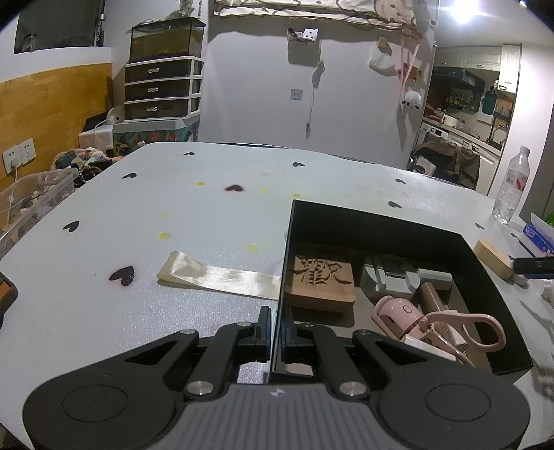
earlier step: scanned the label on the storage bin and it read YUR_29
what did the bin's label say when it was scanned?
the label read YUR_29.
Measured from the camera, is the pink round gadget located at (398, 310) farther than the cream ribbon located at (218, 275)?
no
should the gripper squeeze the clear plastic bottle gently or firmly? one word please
gently
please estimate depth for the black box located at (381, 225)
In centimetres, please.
24.5 centimetres
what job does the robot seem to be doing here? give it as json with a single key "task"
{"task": "picking up or placing items at the open box on the table"}
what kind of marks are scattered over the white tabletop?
it has small dark and tan heart-like spots dotted around.
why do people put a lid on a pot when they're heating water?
it keeps the heat in so the water boils faster.
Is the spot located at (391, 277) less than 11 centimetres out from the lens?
no
